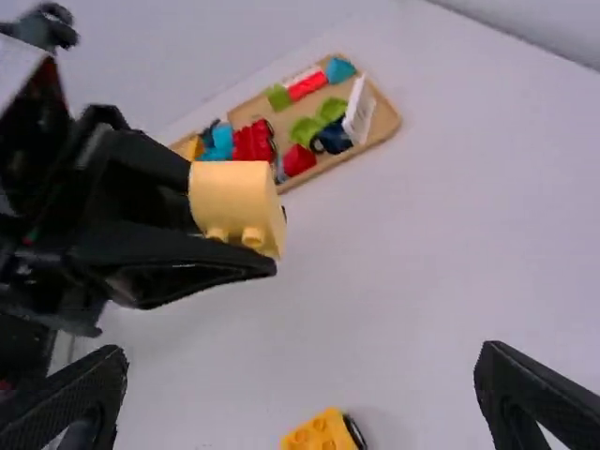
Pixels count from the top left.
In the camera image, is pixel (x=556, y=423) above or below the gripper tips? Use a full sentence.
Pixel (x=556, y=423) appears below the gripper tips in the camera image.
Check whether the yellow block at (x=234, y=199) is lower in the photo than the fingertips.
No.
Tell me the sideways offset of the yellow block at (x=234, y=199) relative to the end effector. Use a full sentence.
Lining my fingers up with the yellow block at (x=234, y=199) takes a sideways move of 2.7 cm left.
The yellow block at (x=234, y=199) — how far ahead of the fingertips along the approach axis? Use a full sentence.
The along-axis distance from the fingertips to the yellow block at (x=234, y=199) works out to 6.5 cm.
